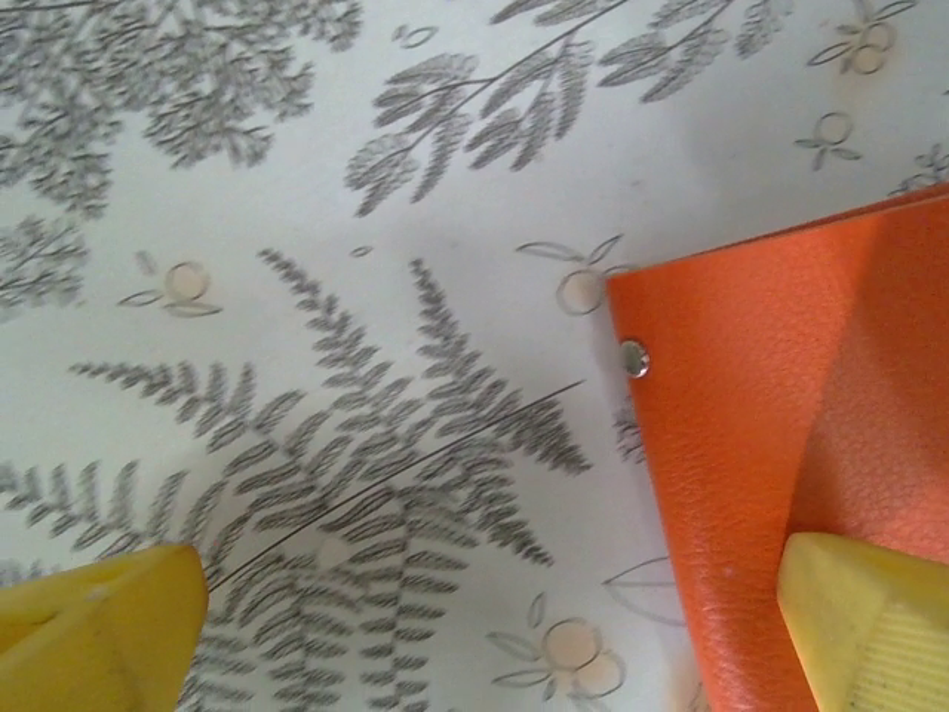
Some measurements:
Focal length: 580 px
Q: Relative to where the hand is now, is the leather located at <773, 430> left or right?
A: right
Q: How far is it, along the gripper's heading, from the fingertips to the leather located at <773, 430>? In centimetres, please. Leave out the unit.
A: 0.6
